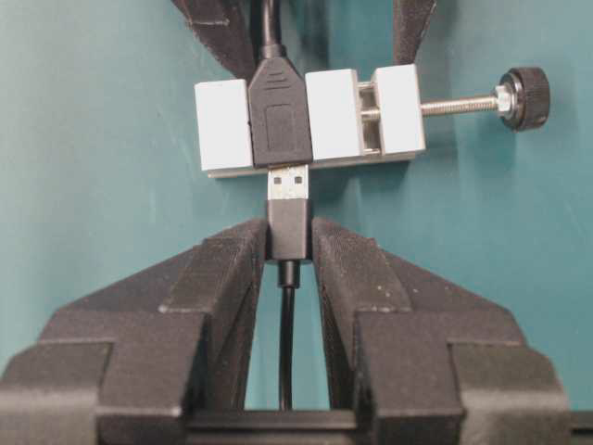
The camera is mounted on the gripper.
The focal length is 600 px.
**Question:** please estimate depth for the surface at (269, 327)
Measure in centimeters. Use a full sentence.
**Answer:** Looking through the camera, the surface at (269, 327) is about 18.6 centimeters away.

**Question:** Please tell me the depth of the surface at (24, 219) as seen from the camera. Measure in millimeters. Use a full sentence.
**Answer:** The surface at (24, 219) has a depth from the camera of 192 millimeters.

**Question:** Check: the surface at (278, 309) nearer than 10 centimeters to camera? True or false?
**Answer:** false

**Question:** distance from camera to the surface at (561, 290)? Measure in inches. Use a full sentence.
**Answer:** In camera coordinates, the surface at (561, 290) has a depth of 7.2 inches.

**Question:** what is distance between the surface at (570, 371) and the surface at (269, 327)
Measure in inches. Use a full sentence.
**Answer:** The distance from the surface at (570, 371) to the surface at (269, 327) is 3.6 inches.

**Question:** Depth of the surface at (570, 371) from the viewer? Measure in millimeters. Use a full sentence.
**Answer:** The depth of the surface at (570, 371) is 182 millimeters.

